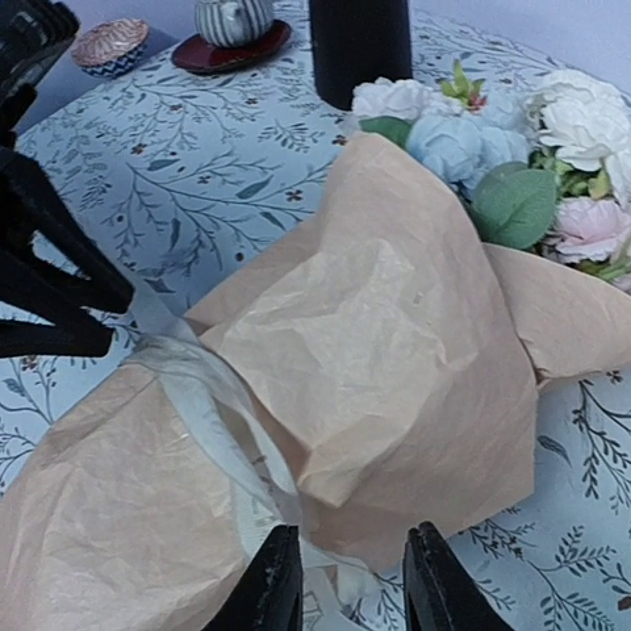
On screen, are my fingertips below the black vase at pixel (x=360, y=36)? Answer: Yes.
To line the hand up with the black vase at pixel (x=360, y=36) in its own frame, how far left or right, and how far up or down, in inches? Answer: 0.5 in to the right, 6.2 in up.
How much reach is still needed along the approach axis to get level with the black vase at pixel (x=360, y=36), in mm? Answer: Approx. 333 mm.
